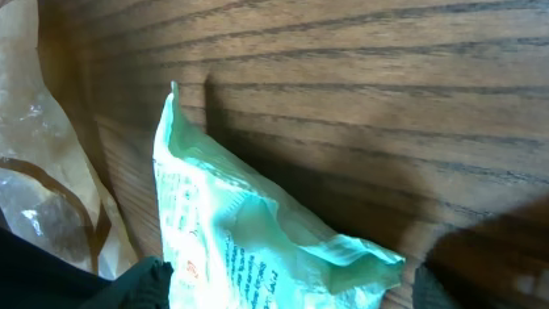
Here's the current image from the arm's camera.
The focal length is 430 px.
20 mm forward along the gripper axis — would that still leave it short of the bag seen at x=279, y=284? no
